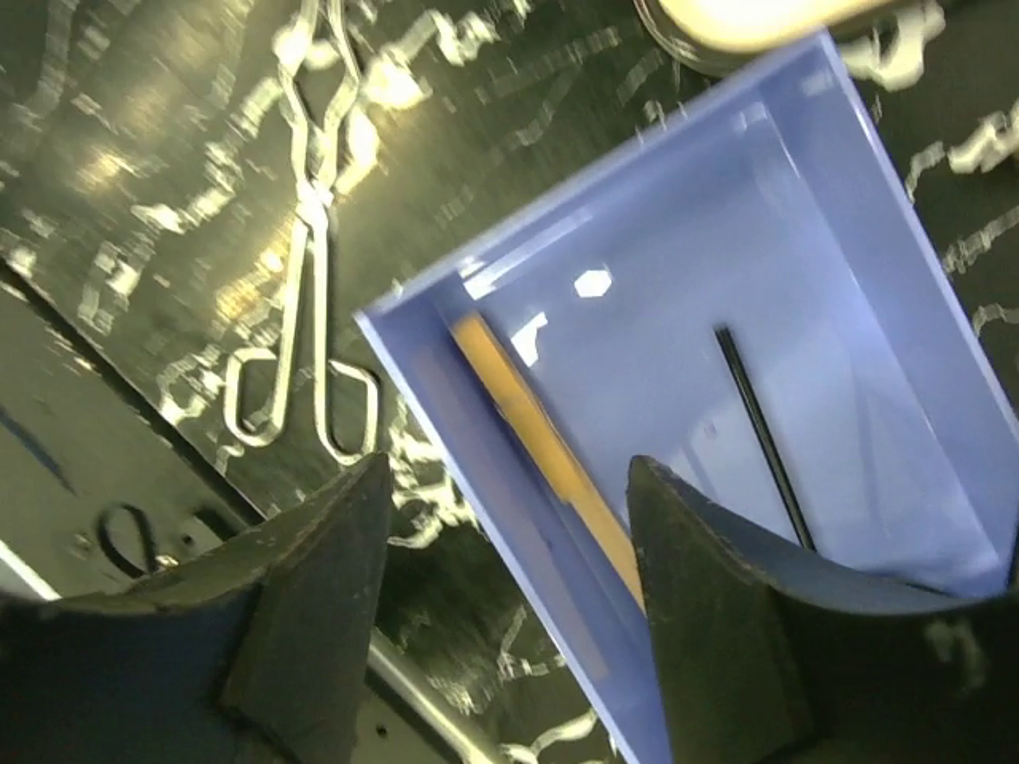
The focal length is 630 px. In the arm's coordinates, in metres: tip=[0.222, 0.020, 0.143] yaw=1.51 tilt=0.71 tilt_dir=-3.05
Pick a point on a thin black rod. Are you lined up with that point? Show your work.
Thin black rod: at (765, 438)
Spot straight below the gripper: (551, 382)
Gap right in the picture ≈ 0.092 m
Gap up in the picture ≈ -0.021 m
Picture right, in the arm's axes = (cos(yaw), sin(yaw)) = (cos(1.51), sin(1.51)) = (0.061, 0.998)
Picture up, in the arm's axes = (-sin(yaw), cos(yaw)) = (-0.998, 0.061)
Move = gap right × picture right + gap up × picture up = 0.092 × (0.061, 0.998) + (-0.021) × (-0.998, 0.061) = (0.027, 0.091) m
Target = tip + move = (0.222, 0.020) + (0.027, 0.091) = (0.249, 0.111) m
Length of the move = √(0.027² + 0.091²) = 0.095 m
Lined up (within 0.02 m)? 0.095 ≥ 0.02, so no
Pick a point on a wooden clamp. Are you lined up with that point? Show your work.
Wooden clamp: at (542, 448)
Spot straight below the gripper: (551, 382)
Gap right in the picture ≈ -0.002 m
Gap up in the picture ≈ -0.026 m
Picture right, in the arm's axes = (cos(yaw), sin(yaw)) = (cos(1.51), sin(1.51)) = (0.061, 0.998)
Picture up, in the arm's axes = (-sin(yaw), cos(yaw)) = (-0.998, 0.061)
Move = gap right × picture right + gap up × picture up = -0.002 × (0.061, 0.998) + (-0.026) × (-0.998, 0.061) = (0.026, -0.004) m
Target = tip + move = (0.222, 0.020) + (0.026, -0.004) = (0.248, 0.016) m
Length of the move = √(0.026² + (-0.004)²) = 0.026 m
Lined up (within 0.02 m)? 0.026 ≥ 0.02, so no
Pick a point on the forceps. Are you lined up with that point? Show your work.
Forceps: at (311, 239)
Spot straight below the gripper: (551, 382)
Gap right in the picture ≈ -0.111 m
Gap up in the picture ≈ 0.064 m
Picture right, in the arm's axes = (cos(yaw), sin(yaw)) = (cos(1.51), sin(1.51)) = (0.061, 0.998)
Picture up, in the arm's axes = (-sin(yaw), cos(yaw)) = (-0.998, 0.061)
Move = gap right × picture right + gap up × picture up = -0.111 × (0.061, 0.998) + 0.064 × (-0.998, 0.061) = (-0.071, -0.107) m
Target = tip + move = (0.222, 0.020) + (-0.071, -0.107) = (0.151, -0.087) m
Length of the move = √((-0.071)² + (-0.107)²) = 0.128 m
Lined up (within 0.02 m)? 0.128 ≥ 0.02, so no
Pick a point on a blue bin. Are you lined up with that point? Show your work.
Blue bin: at (892, 209)
Spot straight below the gripper: (551, 382)
Gap right in the picture ≈ 0.108 m
Gap up in the picture ≈ 0.066 m
Picture right, in the arm's axes = (cos(yaw), sin(yaw)) = (cos(1.51), sin(1.51)) = (0.061, 0.998)
Picture up, in the arm's axes = (-sin(yaw), cos(yaw)) = (-0.998, 0.061)
Move = gap right × picture right + gap up × picture up = 0.108 × (0.061, 0.998) + 0.066 × (-0.998, 0.061) = (-0.059, 0.112) m
Target = tip + move = (0.222, 0.020) + (-0.059, 0.112) = (0.163, 0.132) m
Length of the move = √((-0.059)² + 0.112²) = 0.127 m
Lined up (within 0.02 m)? 0.127 ≥ 0.02, so no
